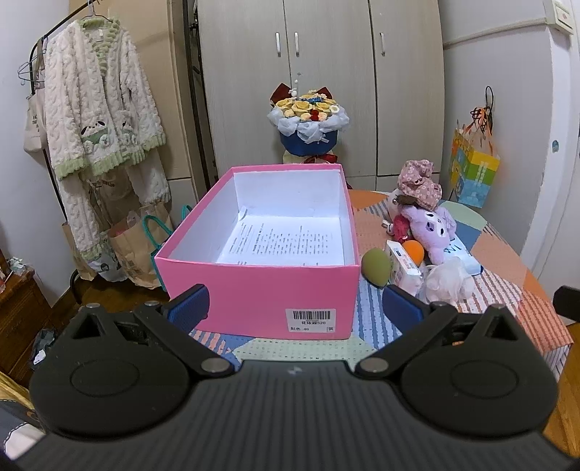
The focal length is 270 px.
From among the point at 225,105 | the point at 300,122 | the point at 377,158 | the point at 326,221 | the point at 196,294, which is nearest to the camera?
the point at 196,294

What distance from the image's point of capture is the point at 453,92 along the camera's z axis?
3.125 feet

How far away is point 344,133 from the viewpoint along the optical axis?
1.07 m

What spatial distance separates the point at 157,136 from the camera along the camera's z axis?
1020 mm

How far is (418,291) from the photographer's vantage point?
12.57 inches

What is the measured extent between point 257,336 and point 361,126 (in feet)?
3.28

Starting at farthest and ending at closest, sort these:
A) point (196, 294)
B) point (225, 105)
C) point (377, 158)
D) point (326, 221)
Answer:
point (377, 158), point (225, 105), point (326, 221), point (196, 294)

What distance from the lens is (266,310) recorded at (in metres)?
0.26

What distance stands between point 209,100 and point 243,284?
3.197 ft

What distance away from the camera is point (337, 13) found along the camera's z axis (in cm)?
82.6

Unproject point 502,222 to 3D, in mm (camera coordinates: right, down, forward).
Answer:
(702, -3, 706)

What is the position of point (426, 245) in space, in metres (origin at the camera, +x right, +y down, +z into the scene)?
(0.197, 0.032, 0.365)

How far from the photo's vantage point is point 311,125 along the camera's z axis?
0.79m

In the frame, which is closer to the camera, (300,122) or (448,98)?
(300,122)

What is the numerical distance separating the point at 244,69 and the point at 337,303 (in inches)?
39.36

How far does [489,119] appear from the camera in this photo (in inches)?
27.52

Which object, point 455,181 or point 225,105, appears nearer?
point 455,181

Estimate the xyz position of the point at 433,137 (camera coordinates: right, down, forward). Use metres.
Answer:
(0.646, -0.398, 1.081)

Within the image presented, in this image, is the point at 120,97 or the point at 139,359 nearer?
the point at 139,359

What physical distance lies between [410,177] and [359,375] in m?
0.36

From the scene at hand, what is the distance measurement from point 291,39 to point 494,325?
1.11m

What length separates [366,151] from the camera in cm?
111.5

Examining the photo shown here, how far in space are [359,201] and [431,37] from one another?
0.93m
